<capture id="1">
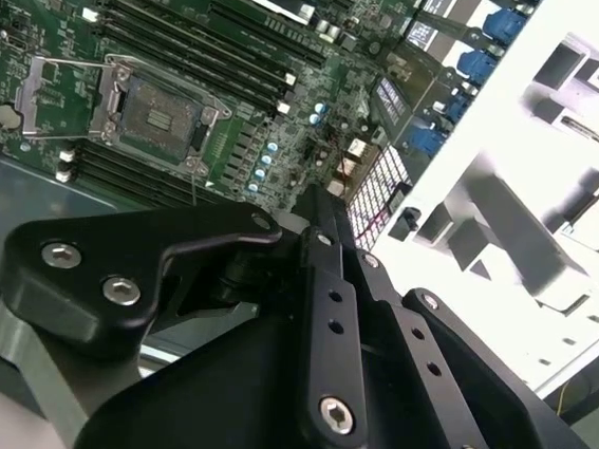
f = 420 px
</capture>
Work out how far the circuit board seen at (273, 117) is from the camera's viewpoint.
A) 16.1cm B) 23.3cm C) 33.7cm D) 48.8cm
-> C
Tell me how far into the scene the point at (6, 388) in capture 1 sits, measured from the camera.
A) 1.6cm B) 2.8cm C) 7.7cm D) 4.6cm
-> C
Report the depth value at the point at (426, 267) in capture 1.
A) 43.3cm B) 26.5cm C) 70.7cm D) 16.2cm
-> A
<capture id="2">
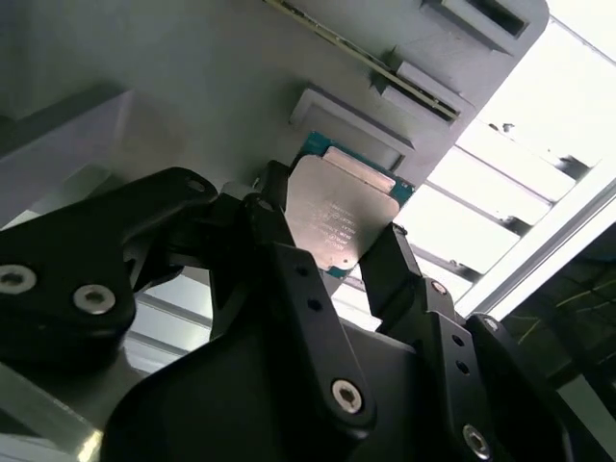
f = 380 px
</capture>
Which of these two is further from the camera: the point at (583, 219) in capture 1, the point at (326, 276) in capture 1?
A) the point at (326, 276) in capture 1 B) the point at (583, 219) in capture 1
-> B
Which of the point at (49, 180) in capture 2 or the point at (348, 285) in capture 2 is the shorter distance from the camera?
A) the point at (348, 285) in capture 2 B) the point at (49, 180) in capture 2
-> B
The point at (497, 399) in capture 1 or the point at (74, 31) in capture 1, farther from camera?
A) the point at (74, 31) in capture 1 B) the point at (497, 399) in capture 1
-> A
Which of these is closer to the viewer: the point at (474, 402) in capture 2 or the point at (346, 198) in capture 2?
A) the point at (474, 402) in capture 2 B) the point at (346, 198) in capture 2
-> A
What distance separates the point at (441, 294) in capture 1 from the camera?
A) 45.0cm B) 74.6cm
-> A
